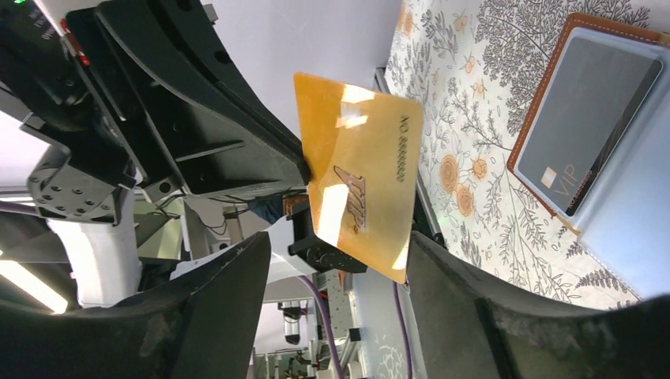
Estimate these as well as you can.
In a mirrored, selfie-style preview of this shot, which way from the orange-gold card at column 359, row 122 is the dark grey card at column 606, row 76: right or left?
left
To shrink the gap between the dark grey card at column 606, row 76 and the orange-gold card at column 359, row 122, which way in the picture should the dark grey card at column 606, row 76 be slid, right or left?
left
